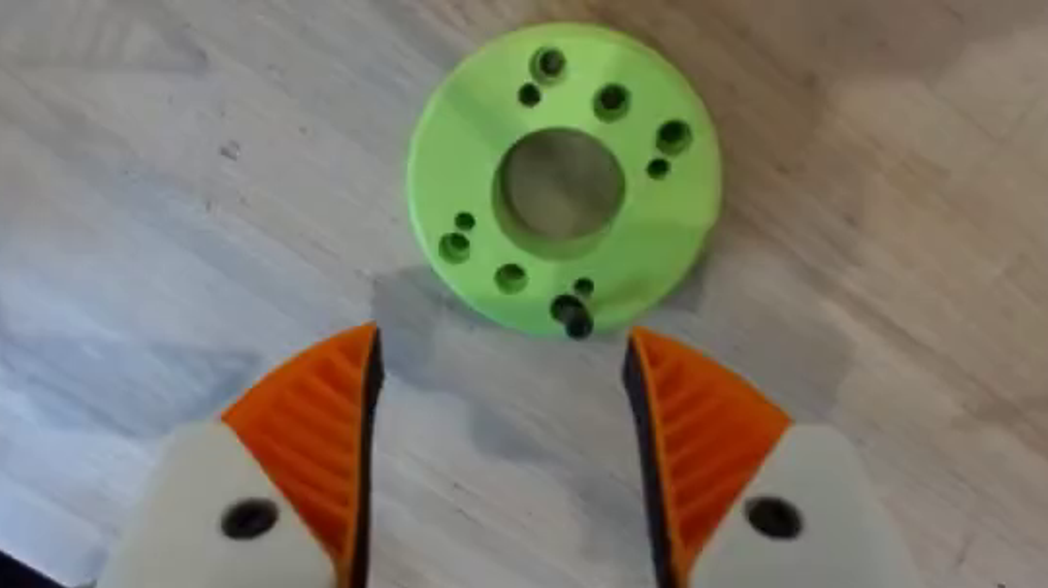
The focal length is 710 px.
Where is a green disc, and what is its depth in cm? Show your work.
Position in the image: (569, 78)
Endpoints: (463, 296), (665, 60)
Size in pixels = sqrt((665 - 463)^2 + (296 - 60)^2) = 311 px
Real size ≈ 8.7 cm
Distance = focal length * real size / size in pixels = 710 * 8.7 / 311 = 19.9 cm
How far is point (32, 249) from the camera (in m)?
0.256
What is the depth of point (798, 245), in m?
0.217
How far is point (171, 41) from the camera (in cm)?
21.7
